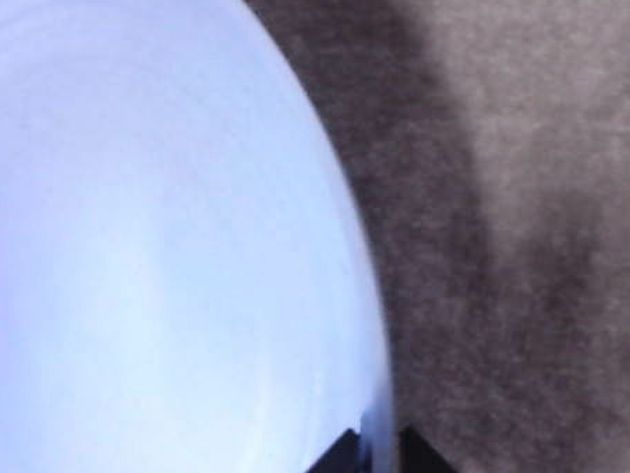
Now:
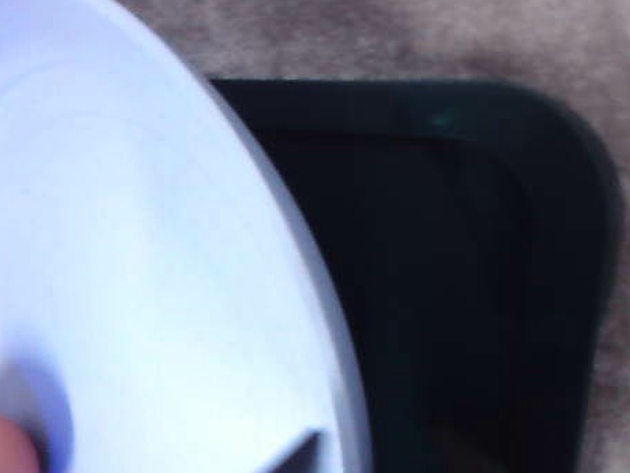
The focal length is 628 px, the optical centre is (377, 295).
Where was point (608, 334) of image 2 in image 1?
moved
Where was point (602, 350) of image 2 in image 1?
moved
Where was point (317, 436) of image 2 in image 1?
on the gripper
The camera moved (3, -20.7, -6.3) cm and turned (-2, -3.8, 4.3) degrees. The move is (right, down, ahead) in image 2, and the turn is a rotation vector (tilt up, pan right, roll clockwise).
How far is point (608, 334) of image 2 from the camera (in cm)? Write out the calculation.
Match in image 1: it moved, so can't triangulate
Estimated depth ≈ 10.9 cm
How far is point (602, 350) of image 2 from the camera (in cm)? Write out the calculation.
Match in image 1: it moved, so can't triangulate
Estimated depth ≈ 11.0 cm
